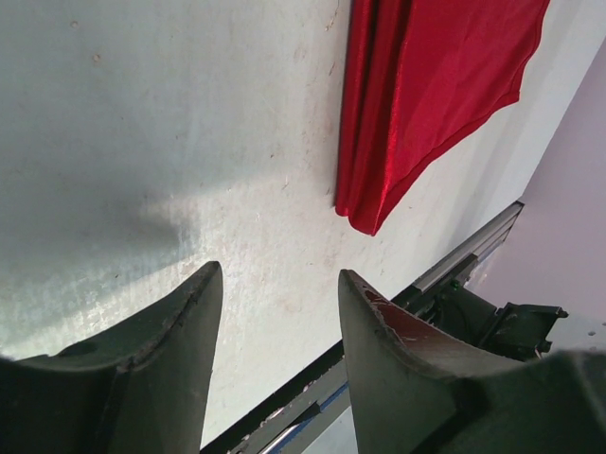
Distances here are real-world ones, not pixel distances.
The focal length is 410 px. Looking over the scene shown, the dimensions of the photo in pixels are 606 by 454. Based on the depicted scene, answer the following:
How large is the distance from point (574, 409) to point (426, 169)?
0.276 meters

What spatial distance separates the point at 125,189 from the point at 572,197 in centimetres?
74.1

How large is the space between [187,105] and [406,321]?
3.39 inches

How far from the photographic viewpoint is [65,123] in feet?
0.315

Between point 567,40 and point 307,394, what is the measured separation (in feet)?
1.398

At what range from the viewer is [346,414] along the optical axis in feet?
1.513

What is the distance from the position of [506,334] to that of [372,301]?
1.350 ft

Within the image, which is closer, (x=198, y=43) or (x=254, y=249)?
(x=198, y=43)

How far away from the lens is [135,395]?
62 millimetres

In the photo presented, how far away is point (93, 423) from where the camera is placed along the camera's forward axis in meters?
0.054

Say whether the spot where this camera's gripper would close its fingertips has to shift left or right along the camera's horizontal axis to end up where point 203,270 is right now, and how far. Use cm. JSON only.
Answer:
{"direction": "left", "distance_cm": 2.6}

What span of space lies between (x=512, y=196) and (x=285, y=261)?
0.525 meters

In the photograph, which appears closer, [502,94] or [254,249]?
[254,249]

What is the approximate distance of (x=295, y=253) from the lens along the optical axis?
0.699 ft

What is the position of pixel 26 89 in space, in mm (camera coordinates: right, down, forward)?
(-61, -31, 87)

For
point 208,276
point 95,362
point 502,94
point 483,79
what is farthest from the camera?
point 502,94

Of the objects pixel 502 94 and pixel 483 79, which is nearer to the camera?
pixel 483 79

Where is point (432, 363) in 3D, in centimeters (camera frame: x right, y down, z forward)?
(2.0, 2.2, 6.5)

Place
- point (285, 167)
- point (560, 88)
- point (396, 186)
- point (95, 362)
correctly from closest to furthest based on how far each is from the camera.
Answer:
point (95, 362)
point (285, 167)
point (396, 186)
point (560, 88)

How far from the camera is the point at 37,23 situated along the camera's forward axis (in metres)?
0.082

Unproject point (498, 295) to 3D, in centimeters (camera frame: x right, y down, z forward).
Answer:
(37.8, 13.3, 80.2)

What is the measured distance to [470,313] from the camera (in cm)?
48.9

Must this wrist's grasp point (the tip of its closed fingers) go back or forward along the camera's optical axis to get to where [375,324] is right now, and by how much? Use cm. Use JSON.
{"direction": "back", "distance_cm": 5.7}

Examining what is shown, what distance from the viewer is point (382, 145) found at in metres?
0.184

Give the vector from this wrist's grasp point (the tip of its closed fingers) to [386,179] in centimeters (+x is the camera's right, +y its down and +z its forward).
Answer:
(4.7, -4.1, 4.3)

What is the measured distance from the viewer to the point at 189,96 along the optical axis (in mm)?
119

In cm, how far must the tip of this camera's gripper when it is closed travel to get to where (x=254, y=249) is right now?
3.6
